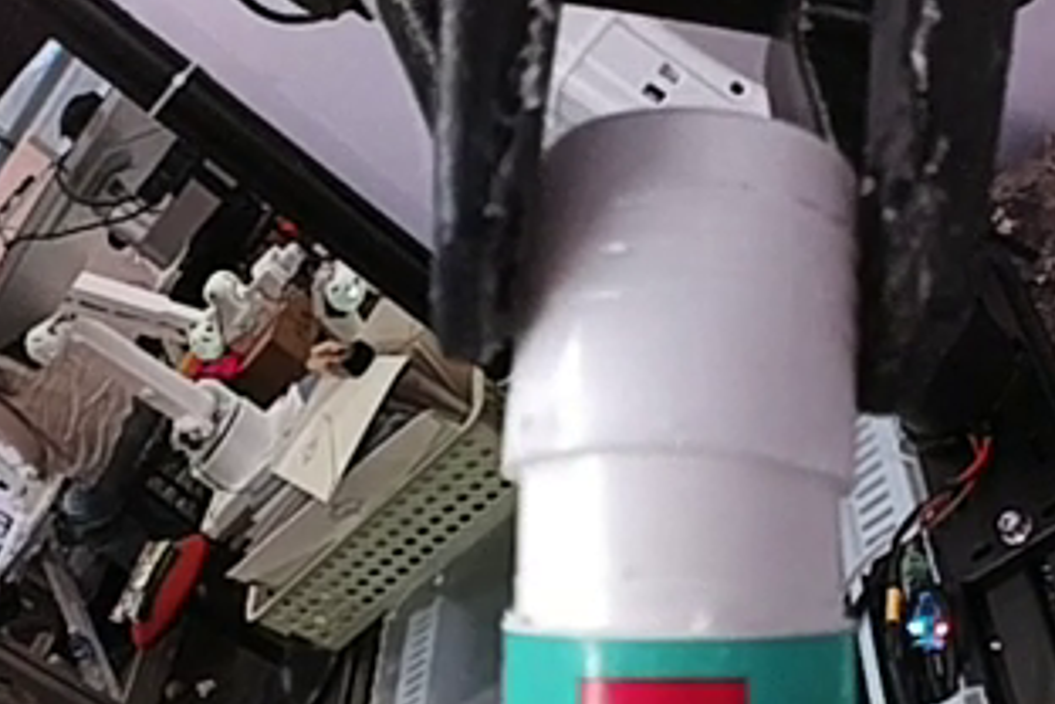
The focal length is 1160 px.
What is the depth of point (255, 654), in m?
3.354
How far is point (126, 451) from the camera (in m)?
3.059
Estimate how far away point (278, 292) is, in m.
1.130
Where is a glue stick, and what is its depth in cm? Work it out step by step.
Pixel: (684, 346)
Edges: (505, 702), (853, 702)
Apparent size = 853 − 505 = 348 px
Actual size ≈ 2.1 cm
Distance = focal length × actual size ÷ apparent size = 1160 × 2.1 ÷ 348 = 7.0 cm
